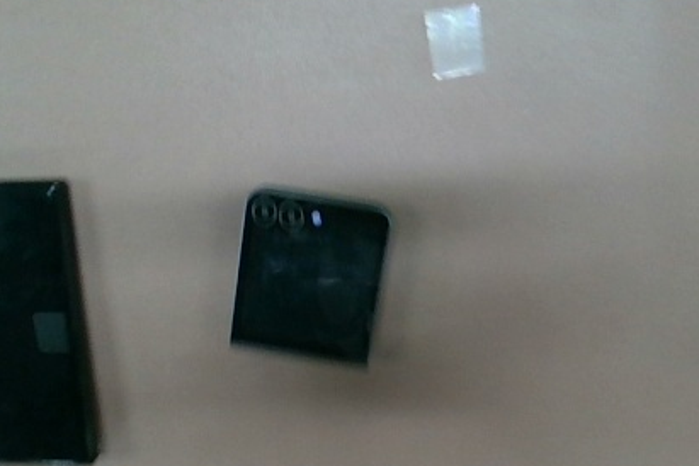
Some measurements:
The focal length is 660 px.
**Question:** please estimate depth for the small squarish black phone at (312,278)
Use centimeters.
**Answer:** 32.5 cm

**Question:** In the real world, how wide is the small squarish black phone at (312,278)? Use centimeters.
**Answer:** 7.0 cm

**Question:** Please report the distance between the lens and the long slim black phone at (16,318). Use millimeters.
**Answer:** 343 mm

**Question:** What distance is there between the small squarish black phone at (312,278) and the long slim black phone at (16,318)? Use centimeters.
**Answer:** 15.8 cm

